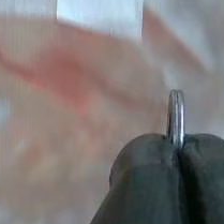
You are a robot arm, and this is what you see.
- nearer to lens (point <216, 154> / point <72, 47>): point <216, 154>
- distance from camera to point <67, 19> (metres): 0.173
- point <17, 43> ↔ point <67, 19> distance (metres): 0.021
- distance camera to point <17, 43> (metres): 0.170
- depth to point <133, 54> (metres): 0.186
